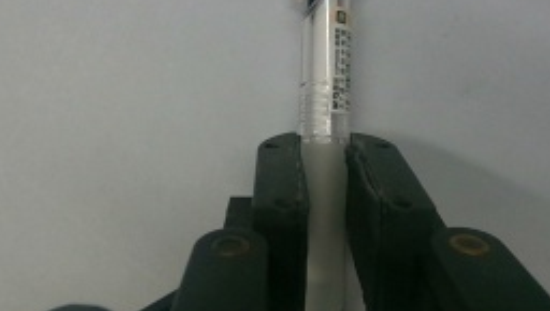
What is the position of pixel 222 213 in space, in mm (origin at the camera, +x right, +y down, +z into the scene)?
(-13, 15, 119)

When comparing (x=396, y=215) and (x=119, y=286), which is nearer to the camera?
(x=396, y=215)

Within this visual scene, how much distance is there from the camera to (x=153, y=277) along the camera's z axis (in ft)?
0.402

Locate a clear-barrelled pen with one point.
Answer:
(325, 50)

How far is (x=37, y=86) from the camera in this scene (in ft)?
0.428

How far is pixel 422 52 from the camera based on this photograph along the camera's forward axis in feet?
0.354

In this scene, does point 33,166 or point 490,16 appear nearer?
point 490,16

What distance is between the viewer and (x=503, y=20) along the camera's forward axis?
10.4 cm

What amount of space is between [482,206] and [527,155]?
0.050ft

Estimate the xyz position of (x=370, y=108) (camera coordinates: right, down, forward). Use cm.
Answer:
(2.0, -1.0, 9.7)

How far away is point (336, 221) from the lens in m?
0.093

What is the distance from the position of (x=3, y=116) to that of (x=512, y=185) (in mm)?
134

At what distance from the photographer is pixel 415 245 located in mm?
74

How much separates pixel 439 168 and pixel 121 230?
0.269 ft

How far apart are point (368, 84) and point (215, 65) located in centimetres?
4.0

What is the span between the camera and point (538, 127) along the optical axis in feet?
0.336

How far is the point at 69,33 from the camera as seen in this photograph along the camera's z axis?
128 mm

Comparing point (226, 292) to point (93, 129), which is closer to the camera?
point (226, 292)
